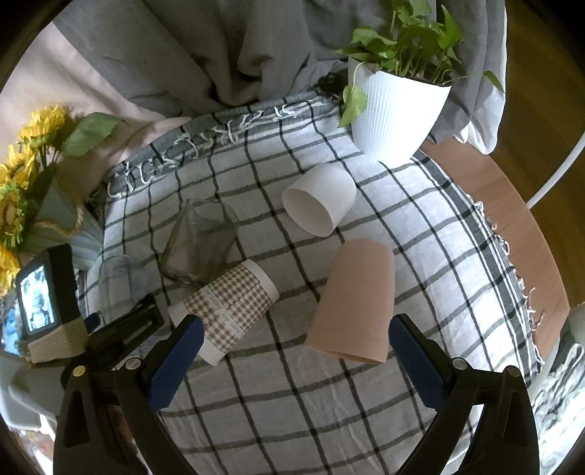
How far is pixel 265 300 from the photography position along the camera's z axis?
20.0 cm

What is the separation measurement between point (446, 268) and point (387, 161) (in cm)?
17.9

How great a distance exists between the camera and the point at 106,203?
0.32m

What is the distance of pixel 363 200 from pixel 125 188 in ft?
1.37

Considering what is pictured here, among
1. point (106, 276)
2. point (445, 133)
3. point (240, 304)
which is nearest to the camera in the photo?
point (240, 304)

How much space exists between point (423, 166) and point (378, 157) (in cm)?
7.8

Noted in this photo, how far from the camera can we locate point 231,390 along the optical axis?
0.20 metres

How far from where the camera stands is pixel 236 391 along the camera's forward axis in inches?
7.94

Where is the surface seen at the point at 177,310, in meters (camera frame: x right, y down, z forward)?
(-0.103, 0.051, 0.172)

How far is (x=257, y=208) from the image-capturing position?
11.34 inches

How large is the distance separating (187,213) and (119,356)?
193mm

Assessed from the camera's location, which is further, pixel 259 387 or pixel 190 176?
pixel 190 176

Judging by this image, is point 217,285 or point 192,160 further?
point 192,160

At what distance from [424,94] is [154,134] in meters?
0.43

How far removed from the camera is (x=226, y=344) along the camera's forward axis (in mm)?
178

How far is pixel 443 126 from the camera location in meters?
0.30

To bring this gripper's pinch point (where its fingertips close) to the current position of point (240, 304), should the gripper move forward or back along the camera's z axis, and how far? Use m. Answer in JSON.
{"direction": "forward", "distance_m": 0.056}

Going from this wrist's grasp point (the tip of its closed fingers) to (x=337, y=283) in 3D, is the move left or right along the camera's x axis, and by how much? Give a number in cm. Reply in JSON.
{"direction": "right", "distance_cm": 3.4}

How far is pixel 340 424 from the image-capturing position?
0.18 m

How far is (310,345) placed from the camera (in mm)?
169

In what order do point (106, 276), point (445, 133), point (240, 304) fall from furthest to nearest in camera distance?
point (445, 133), point (106, 276), point (240, 304)

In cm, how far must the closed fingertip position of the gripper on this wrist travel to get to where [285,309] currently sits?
10.9

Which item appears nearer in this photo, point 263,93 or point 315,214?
point 315,214

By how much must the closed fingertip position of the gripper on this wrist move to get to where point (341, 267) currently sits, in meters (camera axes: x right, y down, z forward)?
(0.039, -0.022, 0.068)

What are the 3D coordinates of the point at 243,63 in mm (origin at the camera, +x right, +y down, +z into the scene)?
(-79, -284, 244)

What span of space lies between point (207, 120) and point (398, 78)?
0.30m

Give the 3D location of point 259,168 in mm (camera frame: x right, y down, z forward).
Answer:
(-54, -123, 316)
